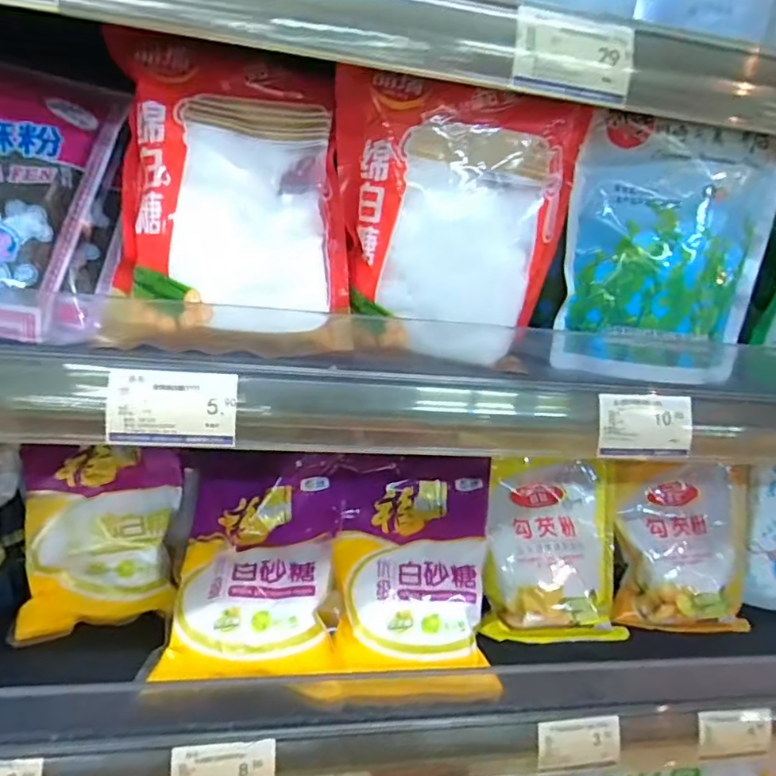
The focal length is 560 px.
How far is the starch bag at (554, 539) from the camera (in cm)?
51.6
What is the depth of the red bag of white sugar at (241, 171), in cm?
32.0
